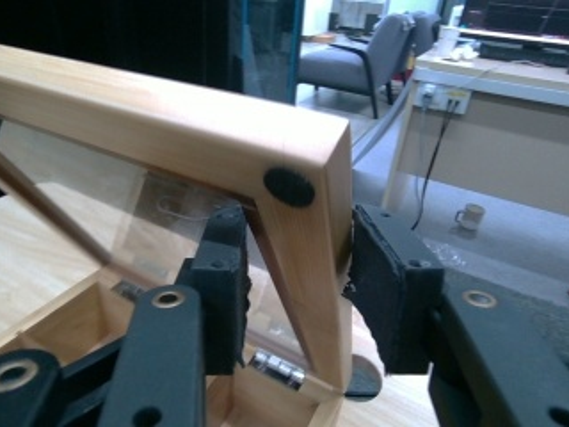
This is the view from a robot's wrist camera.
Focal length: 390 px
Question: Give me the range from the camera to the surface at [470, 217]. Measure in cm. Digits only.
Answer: 180.2

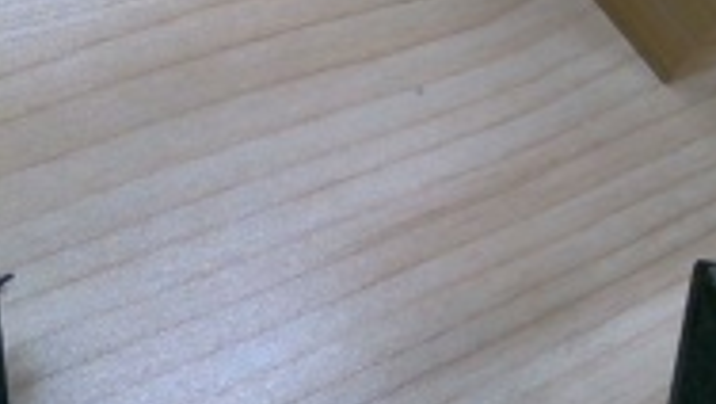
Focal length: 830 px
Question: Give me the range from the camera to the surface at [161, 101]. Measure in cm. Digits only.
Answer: 12.9

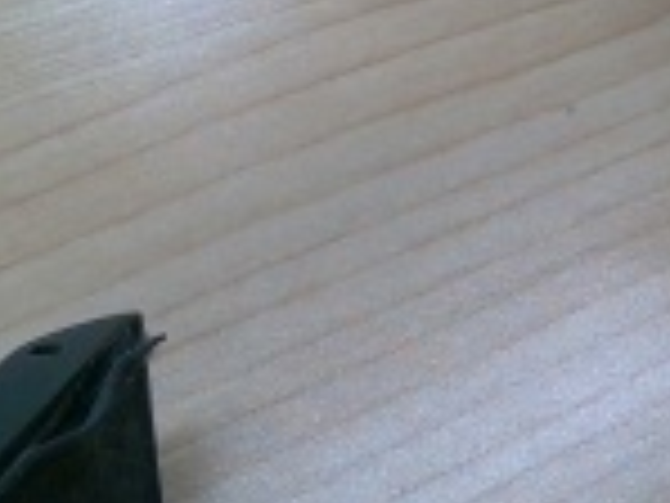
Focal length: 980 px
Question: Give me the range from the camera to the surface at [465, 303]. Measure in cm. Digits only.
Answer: 11.8

